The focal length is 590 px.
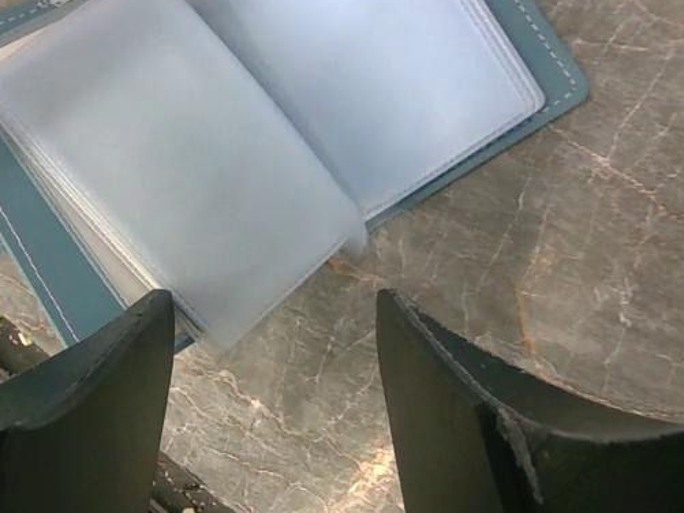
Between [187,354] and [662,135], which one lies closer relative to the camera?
[662,135]

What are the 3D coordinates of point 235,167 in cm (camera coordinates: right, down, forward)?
(-2.9, -2.4, 15.4)

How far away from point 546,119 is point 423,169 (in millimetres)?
35

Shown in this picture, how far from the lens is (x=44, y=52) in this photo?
0.472 ft

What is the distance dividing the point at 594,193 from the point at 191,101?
111 mm

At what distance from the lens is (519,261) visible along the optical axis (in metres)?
0.171

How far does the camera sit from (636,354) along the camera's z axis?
16.9 cm

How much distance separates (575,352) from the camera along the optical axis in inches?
6.77

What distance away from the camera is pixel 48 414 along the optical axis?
0.232ft

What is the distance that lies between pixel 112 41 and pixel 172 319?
0.076m

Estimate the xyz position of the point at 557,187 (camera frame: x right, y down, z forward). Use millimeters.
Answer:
(58, -19, 166)

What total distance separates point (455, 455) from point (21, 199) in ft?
0.383

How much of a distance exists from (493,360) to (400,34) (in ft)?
0.329

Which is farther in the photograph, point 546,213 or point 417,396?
point 546,213

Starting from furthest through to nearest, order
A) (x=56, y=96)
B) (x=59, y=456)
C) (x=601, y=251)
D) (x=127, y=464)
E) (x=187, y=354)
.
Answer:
(x=187, y=354) > (x=601, y=251) > (x=56, y=96) > (x=127, y=464) > (x=59, y=456)

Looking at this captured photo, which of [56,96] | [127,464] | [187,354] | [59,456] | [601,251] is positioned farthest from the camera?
[187,354]

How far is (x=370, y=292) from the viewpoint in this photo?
0.591ft

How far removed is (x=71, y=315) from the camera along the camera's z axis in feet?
0.458

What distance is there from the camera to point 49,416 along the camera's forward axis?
0.070m

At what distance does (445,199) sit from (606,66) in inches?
2.11

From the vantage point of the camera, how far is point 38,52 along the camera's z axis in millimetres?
143

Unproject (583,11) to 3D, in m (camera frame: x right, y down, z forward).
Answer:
(0.063, -0.064, 0.158)
